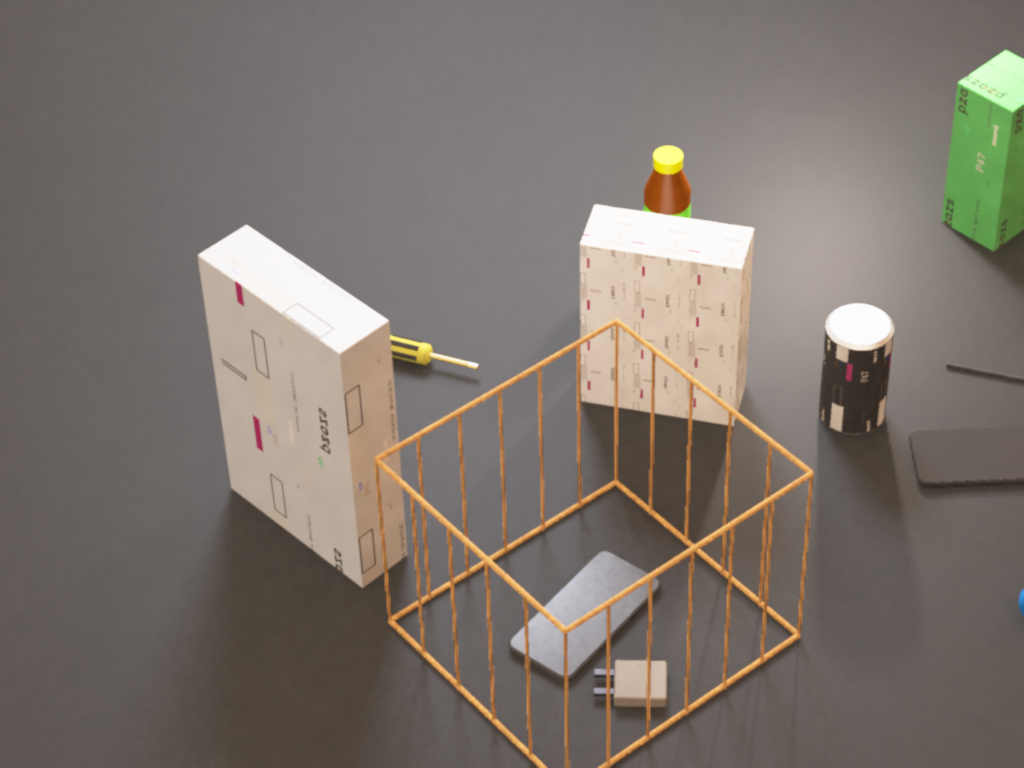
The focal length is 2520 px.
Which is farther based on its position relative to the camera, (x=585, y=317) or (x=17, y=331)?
(x=17, y=331)

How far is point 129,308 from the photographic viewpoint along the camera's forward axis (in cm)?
267.3

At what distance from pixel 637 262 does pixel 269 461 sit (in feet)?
1.303

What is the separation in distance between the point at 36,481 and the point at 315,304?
43.7 cm

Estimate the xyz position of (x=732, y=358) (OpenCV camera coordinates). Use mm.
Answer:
(215, -25, 2459)

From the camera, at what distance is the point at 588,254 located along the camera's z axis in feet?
7.924

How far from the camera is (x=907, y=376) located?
256.8 centimetres

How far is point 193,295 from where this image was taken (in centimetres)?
268.6

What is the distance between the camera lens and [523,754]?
222.9 centimetres

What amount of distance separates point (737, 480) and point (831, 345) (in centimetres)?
16.1

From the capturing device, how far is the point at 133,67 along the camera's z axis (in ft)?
9.791

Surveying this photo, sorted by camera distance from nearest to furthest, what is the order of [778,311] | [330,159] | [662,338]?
[662,338] < [778,311] < [330,159]

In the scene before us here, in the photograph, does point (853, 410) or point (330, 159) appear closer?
point (853, 410)

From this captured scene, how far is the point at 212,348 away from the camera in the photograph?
2.345 meters

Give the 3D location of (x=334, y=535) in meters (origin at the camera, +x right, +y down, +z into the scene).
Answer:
(-0.166, 0.142, 2.362)

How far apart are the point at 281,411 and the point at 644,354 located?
15.30 inches

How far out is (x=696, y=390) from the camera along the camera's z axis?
250.1cm
